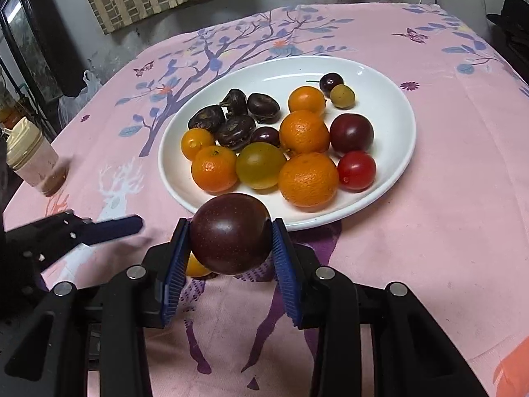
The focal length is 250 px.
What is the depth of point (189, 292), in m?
0.175
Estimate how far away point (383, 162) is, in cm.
18.4
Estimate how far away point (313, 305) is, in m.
0.068
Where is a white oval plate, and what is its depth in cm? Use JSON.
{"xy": [394, 96], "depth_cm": 20.9}
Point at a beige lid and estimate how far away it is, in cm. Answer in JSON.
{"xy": [24, 138], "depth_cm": 29.1}
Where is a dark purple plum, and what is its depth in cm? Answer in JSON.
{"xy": [229, 233], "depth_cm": 10.5}
